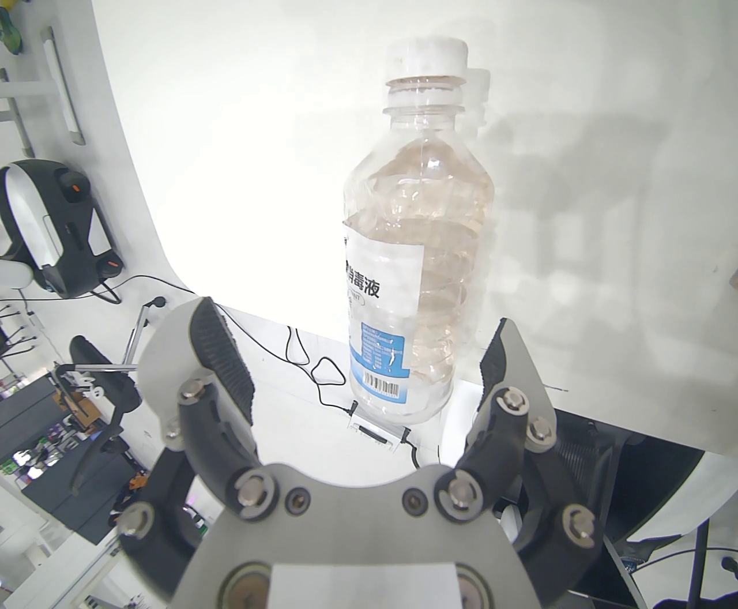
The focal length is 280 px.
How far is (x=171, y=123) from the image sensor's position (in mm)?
199

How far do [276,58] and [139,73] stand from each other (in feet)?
0.43

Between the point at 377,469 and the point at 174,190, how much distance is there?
159.6 centimetres

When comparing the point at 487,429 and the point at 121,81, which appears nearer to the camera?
the point at 487,429

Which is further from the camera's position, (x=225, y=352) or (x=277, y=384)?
(x=277, y=384)

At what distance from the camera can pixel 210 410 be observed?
0.07 metres

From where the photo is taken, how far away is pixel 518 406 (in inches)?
3.16

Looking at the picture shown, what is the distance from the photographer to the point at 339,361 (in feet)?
3.86

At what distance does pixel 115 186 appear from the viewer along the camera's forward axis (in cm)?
120.8

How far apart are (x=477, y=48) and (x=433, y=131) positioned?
2.34 inches

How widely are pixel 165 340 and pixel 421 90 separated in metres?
0.12

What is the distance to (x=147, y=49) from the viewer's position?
17.6 centimetres

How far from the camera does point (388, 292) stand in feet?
0.36

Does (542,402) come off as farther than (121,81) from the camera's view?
No

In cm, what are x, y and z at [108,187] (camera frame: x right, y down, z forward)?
(-119.3, -56.7, 123.2)

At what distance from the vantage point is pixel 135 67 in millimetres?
187

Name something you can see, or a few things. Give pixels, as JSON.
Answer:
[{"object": "clear bottle", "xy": [418, 229]}]

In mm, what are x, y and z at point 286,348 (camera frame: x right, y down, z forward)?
(-336, 191, 1268)
